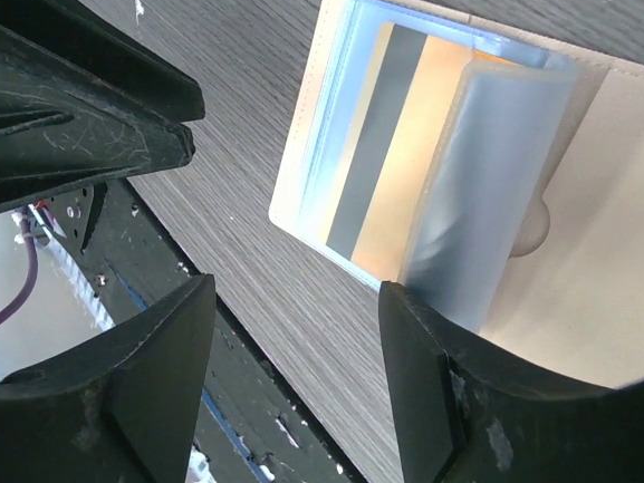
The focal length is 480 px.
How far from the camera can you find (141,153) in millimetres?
147

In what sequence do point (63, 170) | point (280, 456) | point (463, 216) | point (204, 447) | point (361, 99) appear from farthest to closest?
point (204, 447) → point (280, 456) → point (361, 99) → point (63, 170) → point (463, 216)

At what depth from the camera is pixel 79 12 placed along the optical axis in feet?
0.474

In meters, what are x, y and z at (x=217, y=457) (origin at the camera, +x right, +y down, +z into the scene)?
(-0.067, 0.137, 0.304)

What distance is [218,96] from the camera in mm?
234

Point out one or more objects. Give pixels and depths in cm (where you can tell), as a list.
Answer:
- clear sleeve (483, 176)
- card (390, 155): 17.2 cm

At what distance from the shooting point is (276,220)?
8.91 inches

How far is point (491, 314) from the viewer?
0.542 ft

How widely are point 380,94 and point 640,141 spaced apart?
0.259ft

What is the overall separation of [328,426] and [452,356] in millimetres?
167

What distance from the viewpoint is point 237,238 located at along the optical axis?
0.249m

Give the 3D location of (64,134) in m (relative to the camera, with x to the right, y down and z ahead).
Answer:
(-0.077, -0.032, 0.140)

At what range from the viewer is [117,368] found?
7.8cm

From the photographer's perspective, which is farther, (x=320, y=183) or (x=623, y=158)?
(x=320, y=183)

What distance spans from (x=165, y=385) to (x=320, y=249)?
0.370 ft

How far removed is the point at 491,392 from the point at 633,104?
105 mm

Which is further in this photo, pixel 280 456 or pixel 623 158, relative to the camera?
pixel 280 456

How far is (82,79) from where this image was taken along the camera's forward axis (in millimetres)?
131
